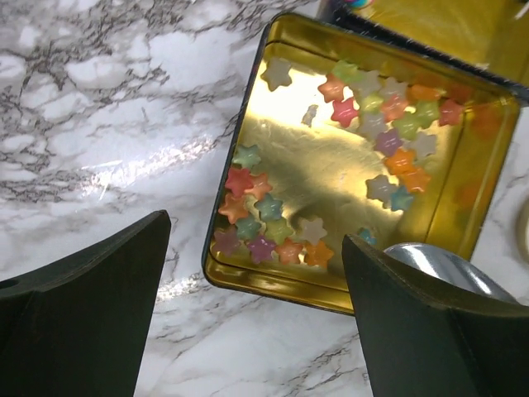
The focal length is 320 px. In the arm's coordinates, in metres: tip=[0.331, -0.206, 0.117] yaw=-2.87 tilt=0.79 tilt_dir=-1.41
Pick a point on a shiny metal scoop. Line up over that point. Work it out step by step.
Shiny metal scoop: at (438, 262)
Going straight down, the gripper lands at: (244, 216)
Offset right in the picture ≈ 0.102 m
Offset up in the picture ≈ -0.017 m
Picture right, in the arm's axes = (cos(yaw), sin(yaw)) = (cos(-2.87), sin(-2.87)) = (-0.963, -0.268)
Picture up, in the arm's axes = (-sin(yaw), cos(yaw)) = (0.268, -0.963)
Move = offset right × picture right + offset up × picture up = 0.102 × (-0.963, -0.268) + (-0.017) × (0.268, -0.963) = (-0.103, -0.011) m
Target = tip + move = (0.331, -0.206) + (-0.103, -0.011) = (0.228, -0.217) m
Distance to move = √((-0.103)² + (-0.011)²) = 0.104 m
Lined up before the move (within 0.02 m)? 0.104 ≥ 0.02, so no
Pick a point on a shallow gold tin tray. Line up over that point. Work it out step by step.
Shallow gold tin tray: at (318, 167)
Going straight down, the gripper lands at: (244, 216)
Offset right in the picture ≈ 0.058 m
Offset up in the picture ≈ 0.036 m
Picture right, in the arm's axes = (cos(yaw), sin(yaw)) = (cos(-2.87), sin(-2.87)) = (-0.963, -0.268)
Picture up, in the arm's axes = (-sin(yaw), cos(yaw)) = (0.268, -0.963)
Move = offset right × picture right + offset up × picture up = 0.058 × (-0.963, -0.268) + 0.036 × (0.268, -0.963) = (-0.046, -0.050) m
Target = tip + move = (0.331, -0.206) + (-0.046, -0.050) = (0.285, -0.256) m
Distance to move = √((-0.046)² + (-0.050)²) = 0.068 m
Lined up before the move (within 0.02 m)? 0.068 ≥ 0.02, so no
